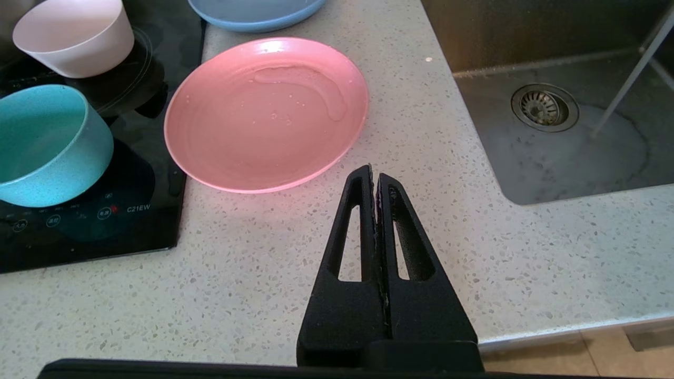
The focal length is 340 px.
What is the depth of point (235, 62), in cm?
39.9
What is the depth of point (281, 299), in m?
0.269
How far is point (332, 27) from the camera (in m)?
0.426
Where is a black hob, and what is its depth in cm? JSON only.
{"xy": [79, 231], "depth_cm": 31.1}
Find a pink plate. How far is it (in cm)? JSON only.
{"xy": [266, 112], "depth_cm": 37.0}
